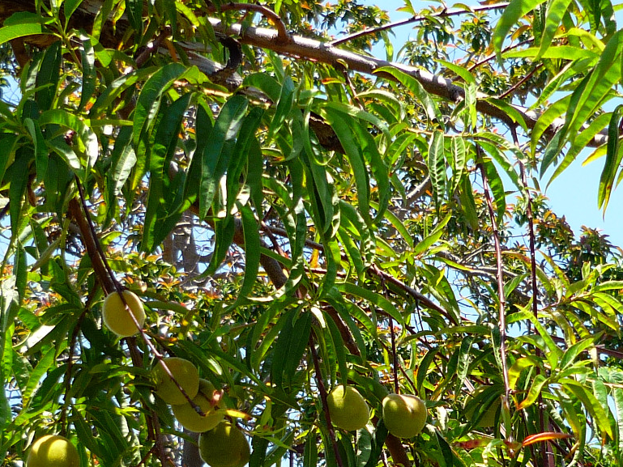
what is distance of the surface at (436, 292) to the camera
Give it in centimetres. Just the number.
164

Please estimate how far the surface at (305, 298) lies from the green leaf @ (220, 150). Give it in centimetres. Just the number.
42

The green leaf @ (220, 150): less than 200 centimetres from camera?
yes

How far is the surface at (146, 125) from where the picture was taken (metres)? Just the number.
1.11

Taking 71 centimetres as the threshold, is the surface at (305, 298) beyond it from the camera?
yes

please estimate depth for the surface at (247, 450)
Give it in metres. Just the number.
1.48

